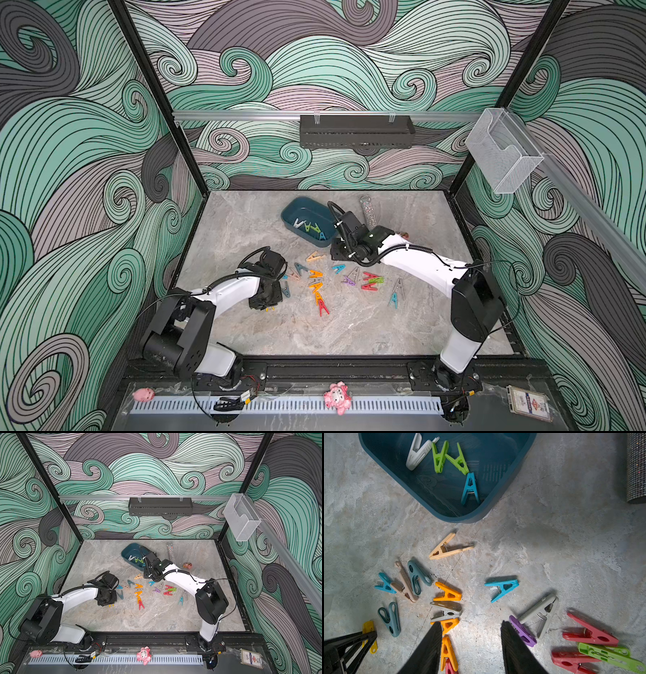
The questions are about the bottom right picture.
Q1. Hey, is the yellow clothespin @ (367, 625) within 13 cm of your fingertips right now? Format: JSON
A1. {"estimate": false}

